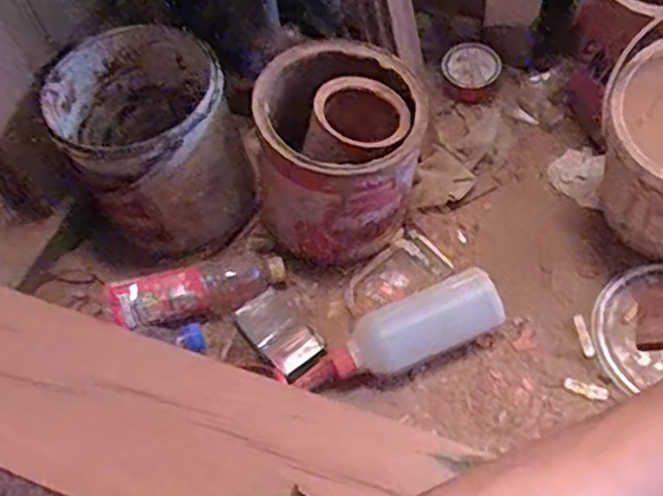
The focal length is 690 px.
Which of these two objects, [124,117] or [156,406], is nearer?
[156,406]

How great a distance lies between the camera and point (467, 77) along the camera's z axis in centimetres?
87.4

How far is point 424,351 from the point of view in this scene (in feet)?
2.335

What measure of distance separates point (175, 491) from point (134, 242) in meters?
0.452

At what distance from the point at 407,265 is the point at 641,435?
0.550m

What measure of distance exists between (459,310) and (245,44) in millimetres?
466

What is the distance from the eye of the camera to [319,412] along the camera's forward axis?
0.439 metres

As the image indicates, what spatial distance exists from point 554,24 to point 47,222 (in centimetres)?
67.0

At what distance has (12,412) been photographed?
465 mm

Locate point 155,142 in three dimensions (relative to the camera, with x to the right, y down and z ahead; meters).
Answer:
(-0.170, -0.103, 0.686)

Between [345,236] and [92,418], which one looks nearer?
[92,418]

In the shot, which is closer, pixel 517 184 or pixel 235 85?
pixel 517 184

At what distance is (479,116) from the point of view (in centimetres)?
87.1

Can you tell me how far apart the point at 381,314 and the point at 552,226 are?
246 mm

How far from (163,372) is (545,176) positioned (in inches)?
22.07

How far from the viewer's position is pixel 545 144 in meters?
0.862

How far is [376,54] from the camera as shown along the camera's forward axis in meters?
0.730

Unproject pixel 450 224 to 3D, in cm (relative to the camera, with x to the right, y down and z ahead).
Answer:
(14.3, -2.8, 81.4)

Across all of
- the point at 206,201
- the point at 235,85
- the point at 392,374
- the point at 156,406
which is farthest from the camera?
the point at 235,85

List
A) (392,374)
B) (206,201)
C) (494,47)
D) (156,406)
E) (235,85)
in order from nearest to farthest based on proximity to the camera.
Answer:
(156,406)
(392,374)
(206,201)
(494,47)
(235,85)

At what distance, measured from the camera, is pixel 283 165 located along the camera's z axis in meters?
0.713

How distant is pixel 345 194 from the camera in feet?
2.239

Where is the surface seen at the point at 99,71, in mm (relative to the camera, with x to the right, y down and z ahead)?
(-255, -196, 782)
